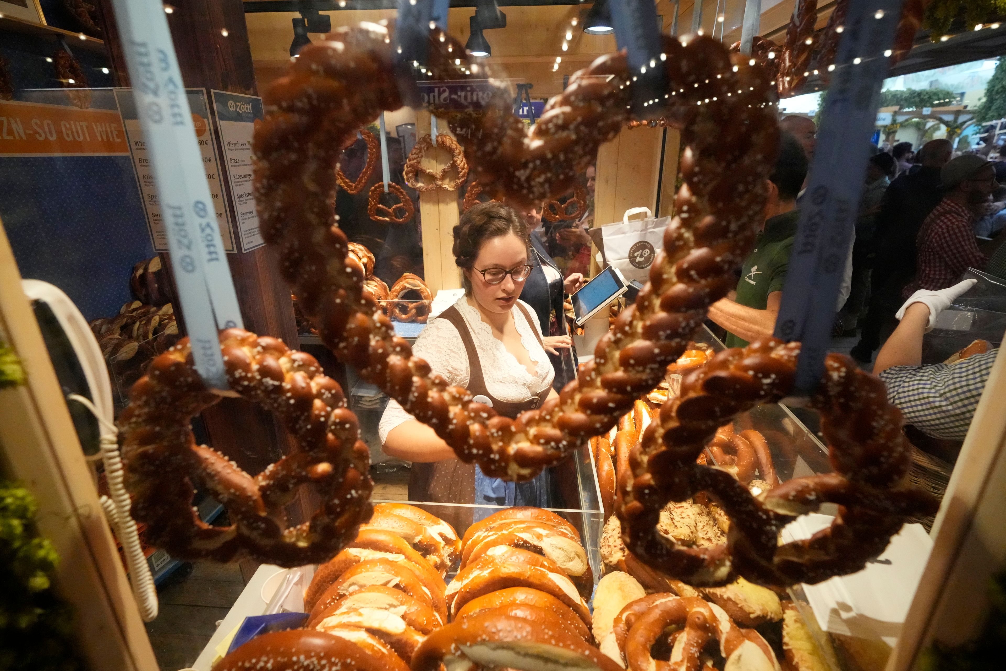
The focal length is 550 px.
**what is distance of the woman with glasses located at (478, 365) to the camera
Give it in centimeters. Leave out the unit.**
131.7

